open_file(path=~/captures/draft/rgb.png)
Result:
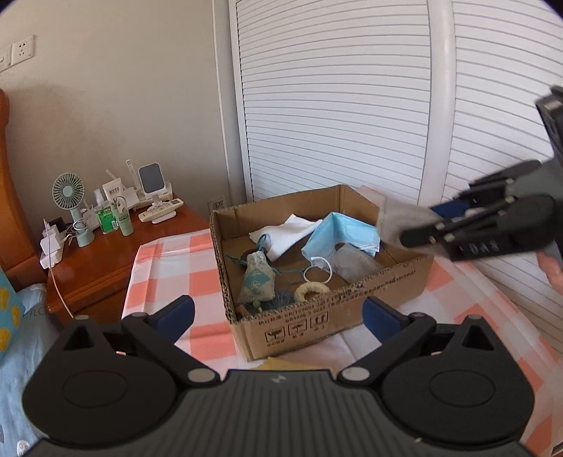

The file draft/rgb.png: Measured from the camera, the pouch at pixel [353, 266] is 34.1 centimeters away.
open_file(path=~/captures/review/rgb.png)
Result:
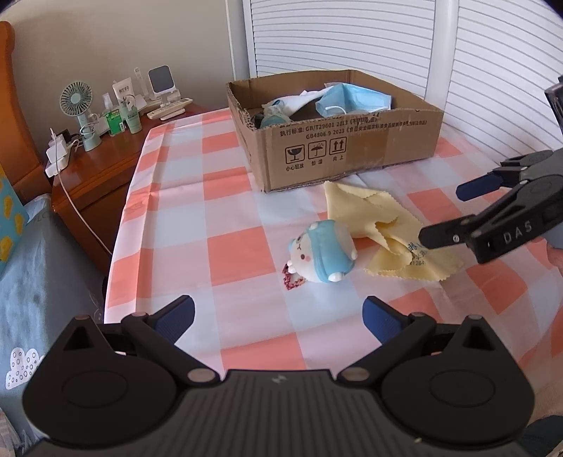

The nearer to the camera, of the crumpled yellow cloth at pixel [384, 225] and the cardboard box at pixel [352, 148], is the crumpled yellow cloth.
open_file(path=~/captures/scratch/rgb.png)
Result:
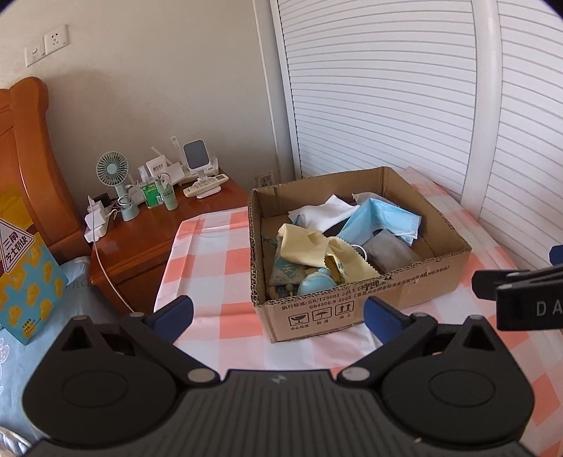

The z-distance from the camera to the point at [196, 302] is 35.0 centimeters.
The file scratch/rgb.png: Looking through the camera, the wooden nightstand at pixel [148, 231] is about 62.8 centimeters away.
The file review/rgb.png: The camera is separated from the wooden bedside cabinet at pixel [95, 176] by 46.9 centimeters.
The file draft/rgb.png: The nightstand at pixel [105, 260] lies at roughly 54.1 centimeters from the camera.
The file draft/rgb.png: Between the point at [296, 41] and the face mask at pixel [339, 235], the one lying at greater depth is the point at [296, 41].
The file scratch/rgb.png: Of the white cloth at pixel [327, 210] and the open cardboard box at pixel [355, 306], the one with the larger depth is the white cloth.
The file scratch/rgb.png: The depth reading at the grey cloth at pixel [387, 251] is 32.2 centimeters.
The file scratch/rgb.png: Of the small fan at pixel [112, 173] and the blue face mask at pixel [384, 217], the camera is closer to the blue face mask.
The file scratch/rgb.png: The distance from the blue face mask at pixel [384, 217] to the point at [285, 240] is 15.4 centimeters.
